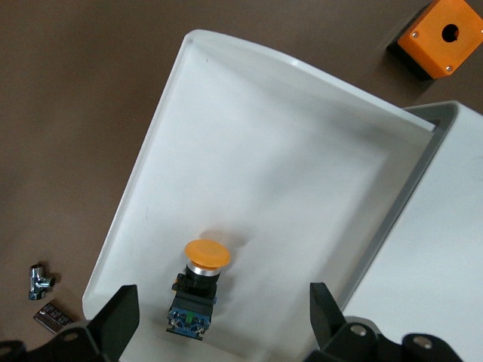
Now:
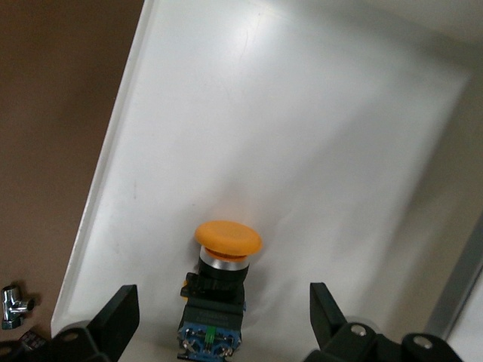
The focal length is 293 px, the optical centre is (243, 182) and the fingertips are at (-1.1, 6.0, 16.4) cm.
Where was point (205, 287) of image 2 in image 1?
[188, 285]
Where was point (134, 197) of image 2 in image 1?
[146, 218]
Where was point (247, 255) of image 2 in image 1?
[218, 267]
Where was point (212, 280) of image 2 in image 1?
[193, 281]
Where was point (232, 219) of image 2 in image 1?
[213, 239]
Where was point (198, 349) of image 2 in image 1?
[181, 326]
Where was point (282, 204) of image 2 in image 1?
[250, 231]
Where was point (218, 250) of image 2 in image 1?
[198, 262]
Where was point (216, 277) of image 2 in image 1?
[196, 280]
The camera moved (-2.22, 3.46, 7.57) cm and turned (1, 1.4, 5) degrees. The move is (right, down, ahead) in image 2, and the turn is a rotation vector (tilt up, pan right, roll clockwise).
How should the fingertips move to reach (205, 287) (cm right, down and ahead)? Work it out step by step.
In image 1: (188, 285)
Lens distortion: small
Corrected for the turn = (188, 285) rotated by (-1, -1.4, -5) degrees = (190, 296)
Shift in x = 190 - 205 = -15 px
Pixels from centre = 190 - 243 = -53 px
Depth = (focal length · move right - pixels from centre · move ahead) / shift = (293 · (-2.22) - (-53) · 7.57) / (-15) = (-650.46 - (-401.21)) / (-15) = -249.25 / (-15) = 16.6 cm
Right of the camera = (x - centre x) · depth / focal length = (205 - 243) · 16.6 / 293 = -2.2 cm
Down from the camera = (y - centre y) · depth / focal length = (287 - 182) · 16.6 / 293 = 5.9 cm
Offset = (right, down, depth) - fingertips = (-2.2, 5.9, 16.6) - (-1.1, 6.0, 16.4) = (-1.1, -0.1, 0.2) cm
Is that point where the fingertips would close? yes
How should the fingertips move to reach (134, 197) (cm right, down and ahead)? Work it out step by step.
In image 1: (146, 218)
Lens distortion: small
Corrected for the turn = (146, 218) rotated by (-1, -1.4, -5) degrees = (142, 232)
Shift in y = 232 - 197 = 35 px
Pixels from centre = 232 - 182 = 50 px
Depth = (focal length · move down - pixels from centre · move ahead) / shift = (293 · 3.46 - 50 · 7.57) / 35 = (1013.78 - 378.5) / 35 = 635.28 / 35 = 18.2 cm
Right of the camera = (x - centre x) · depth / focal length = (134 - 243) · 18.2 / 293 = -6.8 cm
Down from the camera = (y - centre y) · depth / focal length = (197 - 182) · 18.2 / 293 = 0.9 cm
Offset = (right, down, depth) - fingertips = (-6.8, 0.9, 18.2) - (-1.1, 6.0, 16.4) = (-5.7, -5.1, 1.8) cm
Is that point where the fingertips would close? no
